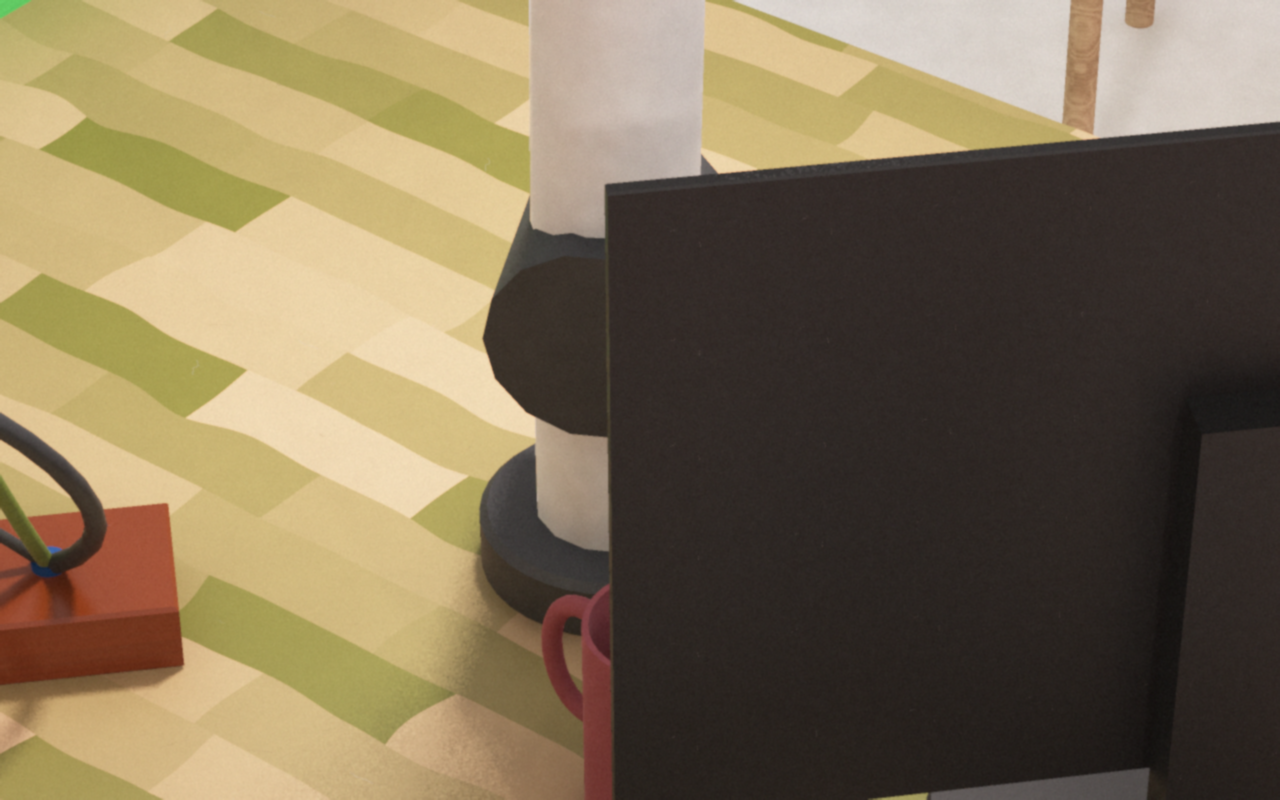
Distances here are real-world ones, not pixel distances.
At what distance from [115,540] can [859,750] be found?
1.413 ft

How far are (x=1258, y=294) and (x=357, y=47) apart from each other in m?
0.914

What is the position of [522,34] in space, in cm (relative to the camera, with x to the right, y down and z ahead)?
(-7.2, -22.3, 236.6)

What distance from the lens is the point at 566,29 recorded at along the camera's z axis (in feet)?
5.686

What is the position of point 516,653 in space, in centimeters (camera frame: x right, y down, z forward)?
(-6.0, 12.4, 189.3)

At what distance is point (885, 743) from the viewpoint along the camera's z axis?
5.486 feet

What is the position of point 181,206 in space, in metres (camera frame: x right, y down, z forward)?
(-0.262, -0.111, 2.214)

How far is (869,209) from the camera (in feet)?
4.940

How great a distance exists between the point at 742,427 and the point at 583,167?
252 millimetres

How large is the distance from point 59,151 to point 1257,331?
914mm

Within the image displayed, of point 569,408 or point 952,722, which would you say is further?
point 569,408

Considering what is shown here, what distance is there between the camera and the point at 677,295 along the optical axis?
1.515 m

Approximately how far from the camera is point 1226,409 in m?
1.578

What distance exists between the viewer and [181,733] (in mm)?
1847

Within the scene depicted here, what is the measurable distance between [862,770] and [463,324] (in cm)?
52.0

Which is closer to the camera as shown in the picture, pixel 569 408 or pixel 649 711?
pixel 649 711

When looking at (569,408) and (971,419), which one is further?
(569,408)

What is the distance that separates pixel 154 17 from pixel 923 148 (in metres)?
0.488

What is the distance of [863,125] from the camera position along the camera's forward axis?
89.76 inches

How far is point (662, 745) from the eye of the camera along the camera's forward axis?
165.2cm

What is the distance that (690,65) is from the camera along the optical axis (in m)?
1.756
